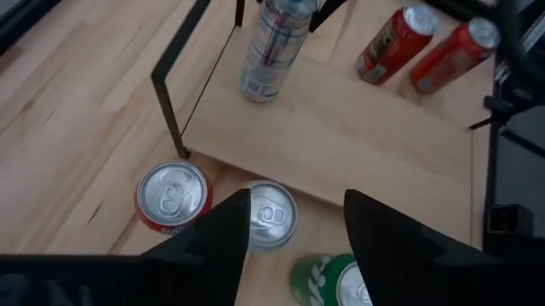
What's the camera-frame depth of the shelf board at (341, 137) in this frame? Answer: 15 in
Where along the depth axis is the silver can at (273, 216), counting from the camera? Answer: 10 in
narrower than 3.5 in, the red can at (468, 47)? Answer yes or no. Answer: Yes
